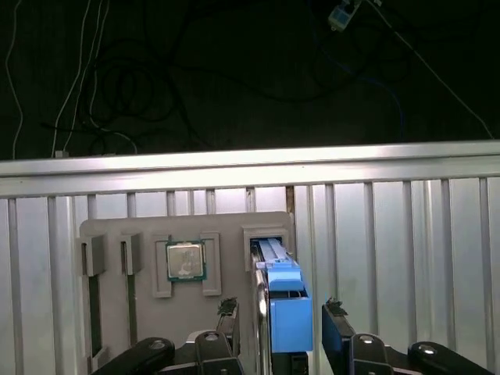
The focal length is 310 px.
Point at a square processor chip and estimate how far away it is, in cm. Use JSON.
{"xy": [185, 261], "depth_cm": 29.0}
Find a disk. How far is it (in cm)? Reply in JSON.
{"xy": [286, 300], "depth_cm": 15.2}
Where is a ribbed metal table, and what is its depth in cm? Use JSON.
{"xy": [406, 234], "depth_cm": 31.4}
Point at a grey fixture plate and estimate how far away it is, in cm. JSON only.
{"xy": [226, 225], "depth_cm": 30.3}
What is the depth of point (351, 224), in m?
0.313
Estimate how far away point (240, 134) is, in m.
1.138
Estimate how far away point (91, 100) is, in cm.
114.9
